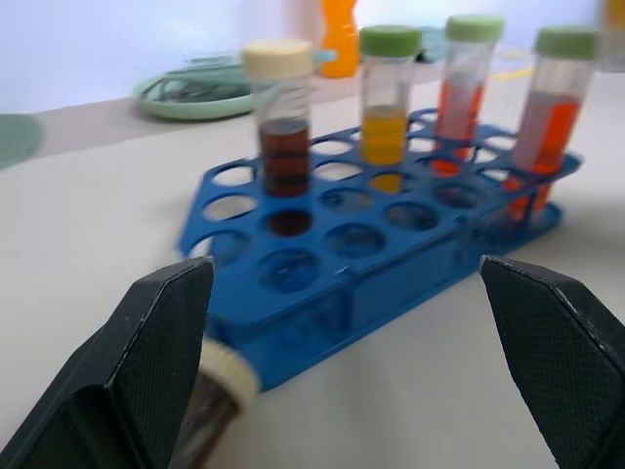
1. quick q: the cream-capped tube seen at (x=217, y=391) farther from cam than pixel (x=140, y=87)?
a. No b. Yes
a.
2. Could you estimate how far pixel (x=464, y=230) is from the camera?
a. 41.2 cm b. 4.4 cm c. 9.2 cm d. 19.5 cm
d.
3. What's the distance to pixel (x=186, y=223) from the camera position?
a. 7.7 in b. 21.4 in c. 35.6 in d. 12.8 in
a.
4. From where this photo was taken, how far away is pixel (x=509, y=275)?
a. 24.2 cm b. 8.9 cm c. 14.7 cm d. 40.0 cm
b.
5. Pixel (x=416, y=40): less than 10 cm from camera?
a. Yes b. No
b.
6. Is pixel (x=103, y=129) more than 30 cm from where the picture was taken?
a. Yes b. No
a.
